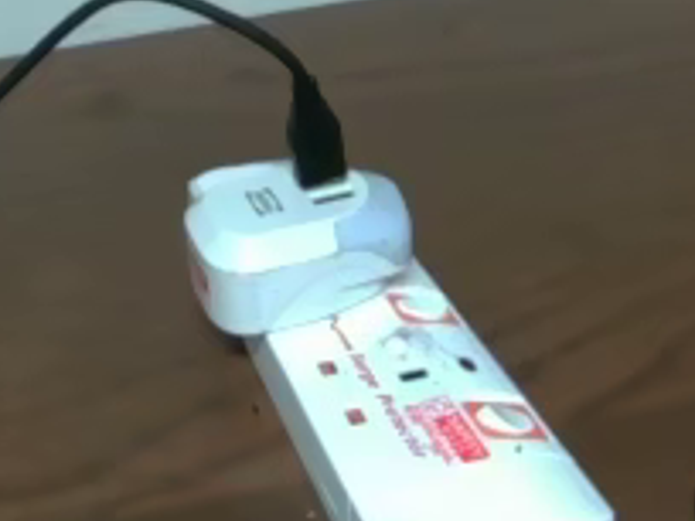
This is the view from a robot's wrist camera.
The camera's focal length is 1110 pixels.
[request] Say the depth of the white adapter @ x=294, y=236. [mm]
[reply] about 338 millimetres
